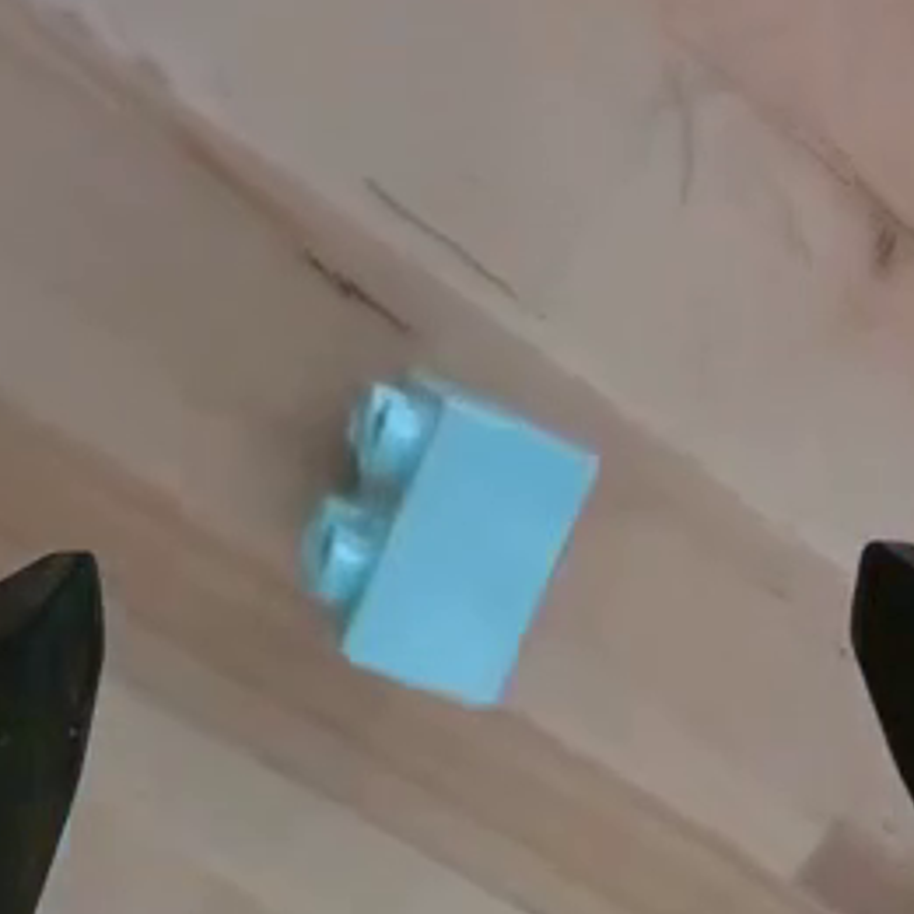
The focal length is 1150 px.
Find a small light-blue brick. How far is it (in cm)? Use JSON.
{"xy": [460, 537], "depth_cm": 12.8}
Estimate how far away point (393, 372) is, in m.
0.157
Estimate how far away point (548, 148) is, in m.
0.155
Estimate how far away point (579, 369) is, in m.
0.160
